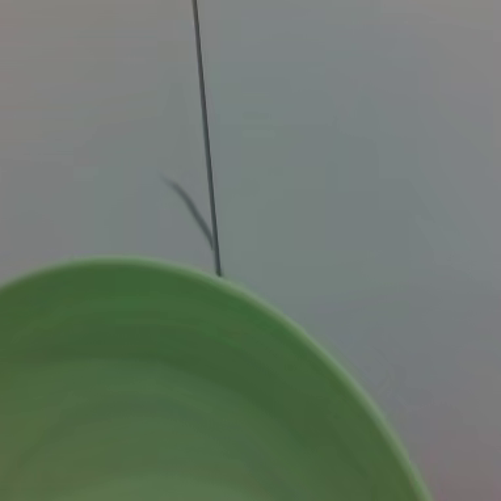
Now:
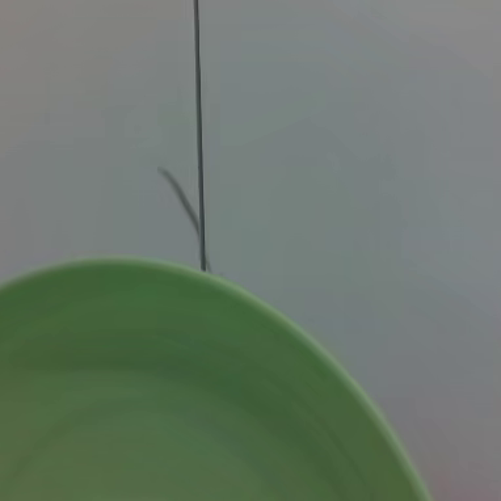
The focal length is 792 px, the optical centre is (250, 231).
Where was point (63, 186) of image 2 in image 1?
[72, 202]
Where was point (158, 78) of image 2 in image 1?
[159, 83]
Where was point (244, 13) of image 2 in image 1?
[242, 9]
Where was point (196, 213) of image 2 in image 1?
[206, 221]
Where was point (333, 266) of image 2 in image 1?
[351, 268]
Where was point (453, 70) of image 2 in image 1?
[463, 52]
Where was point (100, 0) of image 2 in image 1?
[95, 8]
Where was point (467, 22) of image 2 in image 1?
[475, 0]
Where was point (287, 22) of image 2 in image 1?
[287, 15]
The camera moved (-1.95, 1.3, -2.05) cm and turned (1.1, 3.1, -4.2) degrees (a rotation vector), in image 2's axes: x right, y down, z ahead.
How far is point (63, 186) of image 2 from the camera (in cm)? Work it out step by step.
Match in image 1: (72, 202)
Lens distortion: small
Corrected for the turn = (72, 202) rotated by (-1.1, -3.1, 4.2) degrees = (29, 202)
Disparity in x = 29 - 63 = -34 px
Pixels from centre = 29 - 250 = -221 px
Depth = (focal length × move right - pixels from centre × move ahead) / disparity = (792 × (-1.95) - (-221) × (-2.05)) / (-34) = (-1544.4 - 453.05) / (-34) = -1997.45 / (-34) = 58.7 cm
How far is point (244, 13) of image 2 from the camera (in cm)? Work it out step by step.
Match in image 1: (242, 9)
Lens distortion: small
Corrected for the turn = (242, 9) rotated by (-1.1, -3.1, 4.2) degrees = (215, 23)
Disparity in x = 215 - 244 = -29 px
Pixels from centre = 215 - 250 = -35 px
Depth = (focal length × move right - pixels from centre × move ahead) / disparity = (792 × (-1.95) - (-35) × (-2.05)) / (-29) = (-1544.4 - 71.75) / (-29) = -1616.15 / (-29) = 55.7 cm
